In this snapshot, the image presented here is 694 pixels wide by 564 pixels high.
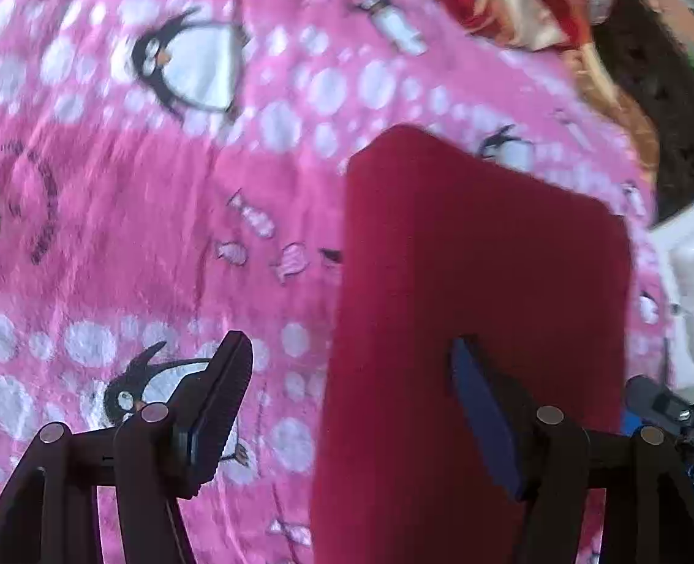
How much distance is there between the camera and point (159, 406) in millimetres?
77

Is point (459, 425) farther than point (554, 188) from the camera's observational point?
No

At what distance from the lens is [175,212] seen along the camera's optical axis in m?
0.132

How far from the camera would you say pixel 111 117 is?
11.6 cm

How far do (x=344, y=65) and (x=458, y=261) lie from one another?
0.105 meters

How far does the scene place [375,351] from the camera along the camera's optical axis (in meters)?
0.117

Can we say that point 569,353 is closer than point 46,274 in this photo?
No

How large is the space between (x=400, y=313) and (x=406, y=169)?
0.050 metres

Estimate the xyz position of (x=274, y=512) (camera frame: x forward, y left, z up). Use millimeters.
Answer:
(131, 29, -95)

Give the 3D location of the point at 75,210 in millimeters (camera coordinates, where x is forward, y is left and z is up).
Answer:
(109, 98, 23)

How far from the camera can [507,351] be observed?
0.132 m

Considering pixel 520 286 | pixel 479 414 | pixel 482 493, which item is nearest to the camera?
pixel 479 414

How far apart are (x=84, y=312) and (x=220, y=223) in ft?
0.209

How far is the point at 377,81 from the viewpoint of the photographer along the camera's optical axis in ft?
0.535

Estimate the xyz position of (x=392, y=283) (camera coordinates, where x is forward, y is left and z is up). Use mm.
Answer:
(121, -15, 0)

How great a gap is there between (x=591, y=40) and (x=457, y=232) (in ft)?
1.378

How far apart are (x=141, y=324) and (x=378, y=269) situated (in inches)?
3.36

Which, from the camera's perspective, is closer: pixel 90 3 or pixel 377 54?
pixel 90 3

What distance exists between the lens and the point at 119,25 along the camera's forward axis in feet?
0.352

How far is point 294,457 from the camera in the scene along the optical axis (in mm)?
142

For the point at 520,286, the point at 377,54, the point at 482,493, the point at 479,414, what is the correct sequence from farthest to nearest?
the point at 377,54
the point at 520,286
the point at 482,493
the point at 479,414

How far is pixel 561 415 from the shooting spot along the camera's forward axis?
7.4 centimetres

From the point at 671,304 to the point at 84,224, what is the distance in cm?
91.8
